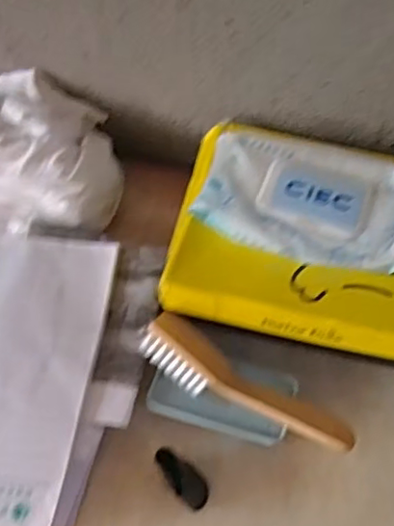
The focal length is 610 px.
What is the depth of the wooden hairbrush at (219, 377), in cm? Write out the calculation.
Opposite edges: (147, 324), (346, 451)
True span parallel to the image plane ≈ 20.6 cm
Span in the image = √((346 − 147)² + (451 − 324)²) = 236 px
Depth = focal length × true span / span in the image = 610 × 20.6 / 236 = 53.2 cm
